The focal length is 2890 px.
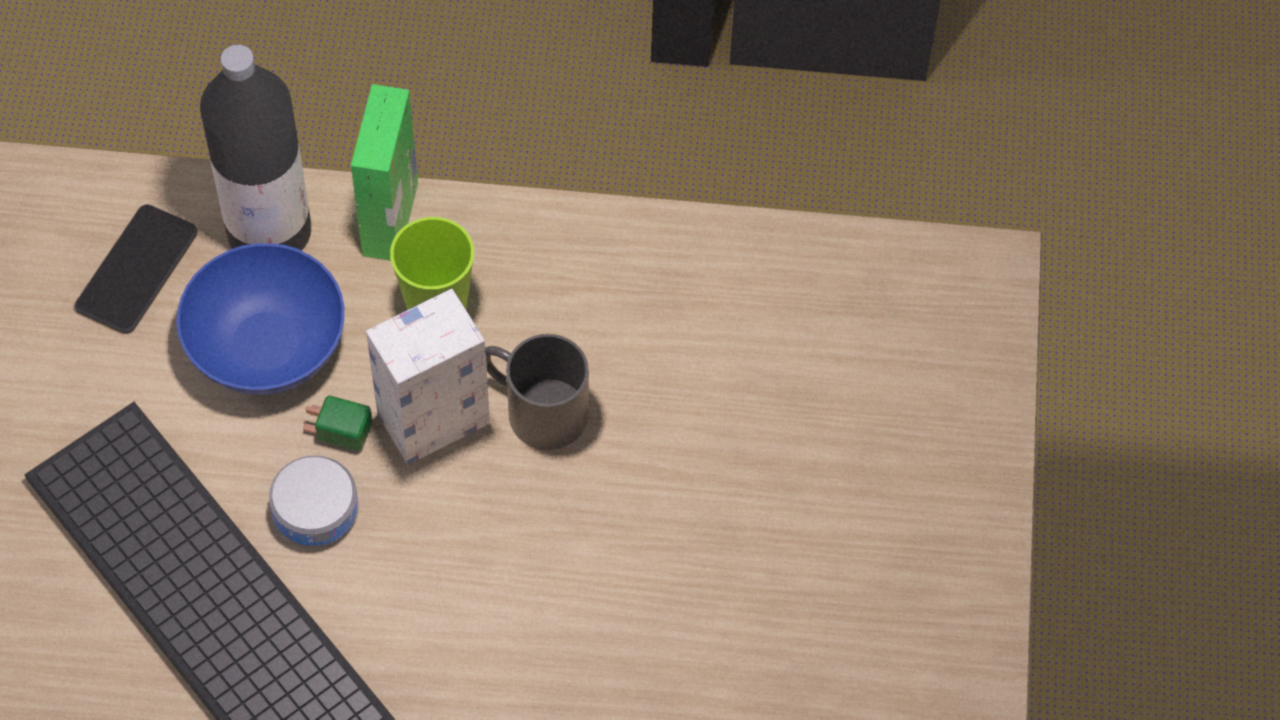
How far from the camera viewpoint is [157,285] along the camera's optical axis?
293.4 cm

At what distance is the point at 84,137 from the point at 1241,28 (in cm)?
166.7

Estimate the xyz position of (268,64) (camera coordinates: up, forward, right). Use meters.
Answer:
(0.423, 4.127, -0.531)

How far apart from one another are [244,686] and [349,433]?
274 millimetres

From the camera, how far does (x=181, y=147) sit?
4.058 meters

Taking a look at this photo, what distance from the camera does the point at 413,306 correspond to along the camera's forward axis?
2.872 meters

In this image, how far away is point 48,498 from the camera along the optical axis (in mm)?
2812

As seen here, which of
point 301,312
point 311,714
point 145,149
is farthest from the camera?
point 145,149

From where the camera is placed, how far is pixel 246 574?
9.102ft

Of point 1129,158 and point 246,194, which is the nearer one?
point 246,194

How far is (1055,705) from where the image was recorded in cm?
368.1

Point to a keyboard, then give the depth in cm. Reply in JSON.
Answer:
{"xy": [196, 579], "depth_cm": 277.4}

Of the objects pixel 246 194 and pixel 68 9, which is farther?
pixel 68 9

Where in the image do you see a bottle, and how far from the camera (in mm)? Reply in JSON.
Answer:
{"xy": [255, 154], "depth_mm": 2773}

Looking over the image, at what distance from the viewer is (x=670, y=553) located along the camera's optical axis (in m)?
2.811

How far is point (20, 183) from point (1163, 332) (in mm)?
1661

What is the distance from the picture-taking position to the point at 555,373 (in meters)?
2.883

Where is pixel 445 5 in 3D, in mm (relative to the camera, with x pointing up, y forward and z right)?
(513, 4181, -282)

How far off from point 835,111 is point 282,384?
1.472m
